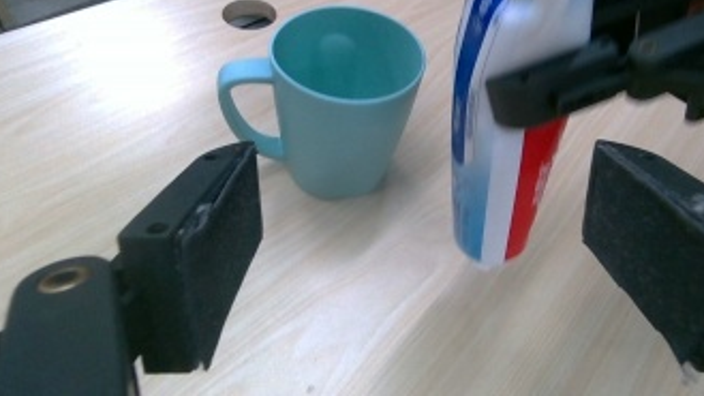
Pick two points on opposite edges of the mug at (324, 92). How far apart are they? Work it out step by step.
Real size ≈ 9.1 cm
Edges: (254, 57), (400, 130)
Size in pixels = √((400 − 254)² + (130 − 57)²) = 163 px
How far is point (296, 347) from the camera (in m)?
0.247
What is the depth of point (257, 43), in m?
0.405
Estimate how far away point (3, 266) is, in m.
0.253
